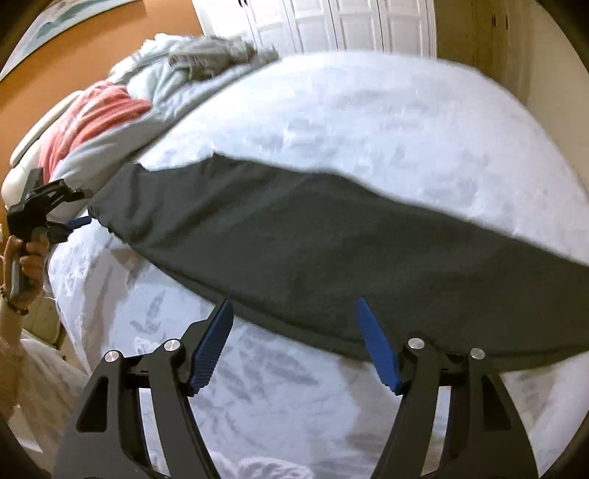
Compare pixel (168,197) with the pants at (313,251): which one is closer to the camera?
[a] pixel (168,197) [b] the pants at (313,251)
[b] the pants at (313,251)
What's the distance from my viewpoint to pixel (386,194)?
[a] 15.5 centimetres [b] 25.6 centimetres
[b] 25.6 centimetres
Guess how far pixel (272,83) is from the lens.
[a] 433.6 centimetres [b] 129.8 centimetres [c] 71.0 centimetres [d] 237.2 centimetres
[c] 71.0 centimetres
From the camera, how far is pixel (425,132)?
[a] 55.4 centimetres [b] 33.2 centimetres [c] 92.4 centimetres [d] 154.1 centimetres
[b] 33.2 centimetres
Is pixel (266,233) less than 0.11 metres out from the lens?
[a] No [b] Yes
[a] No
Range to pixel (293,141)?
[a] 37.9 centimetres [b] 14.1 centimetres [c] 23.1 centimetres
[a] 37.9 centimetres
